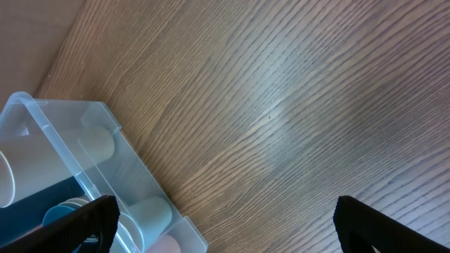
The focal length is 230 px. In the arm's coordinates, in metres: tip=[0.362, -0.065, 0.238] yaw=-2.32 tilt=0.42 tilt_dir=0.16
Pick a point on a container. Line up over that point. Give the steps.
Container: at (116, 176)
Going straight down, the gripper lands at: (282, 121)
Gap right in the picture ≈ -0.252 m
Gap up in the picture ≈ -0.095 m
Picture right, in the arm's axes = (cos(yaw), sin(yaw)) = (cos(-2.32), sin(-2.32)) = (-0.681, -0.732)
Picture up, in the arm's axes = (-sin(yaw), cos(yaw)) = (0.732, -0.681)
Move = gap right × picture right + gap up × picture up = -0.252 × (-0.681, -0.732) + (-0.095) × (0.732, -0.681) = (0.102, 0.249) m
New position = tip + move = (0.362, -0.065) + (0.102, 0.249) = (0.464, 0.184) m
Length of the move = √(0.102² + 0.249²) = 0.269 m
Lined up already (within 0.02 m)? 0.269 ≥ 0.02, so no
